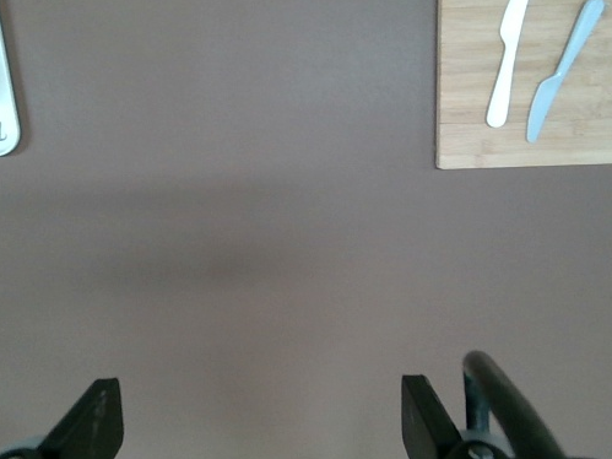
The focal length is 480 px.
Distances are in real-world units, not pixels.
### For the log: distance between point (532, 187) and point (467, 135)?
4.3 inches.

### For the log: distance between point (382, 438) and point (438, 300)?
8.6 inches.

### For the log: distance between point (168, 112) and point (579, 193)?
20.6 inches.

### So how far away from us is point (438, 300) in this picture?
25.0 inches.

